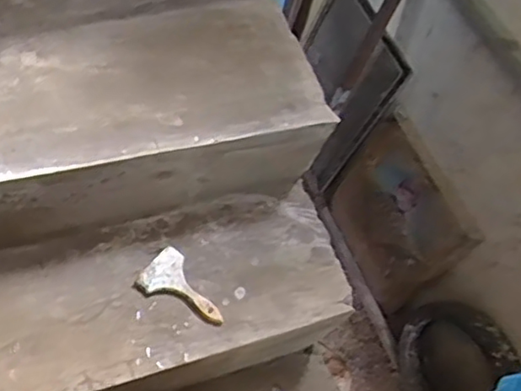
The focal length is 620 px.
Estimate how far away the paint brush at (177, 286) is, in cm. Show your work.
Edge pixels: (153, 258), (221, 325)
Actual span parallel to the image plane ≈ 17.4 cm
Apparent span = √((221 − 153)² + (325 − 258)²) = 95 px
Distance from the camera = focal length × actual span / apparent span = 620 × 17.4 / 95 = 113.6 cm
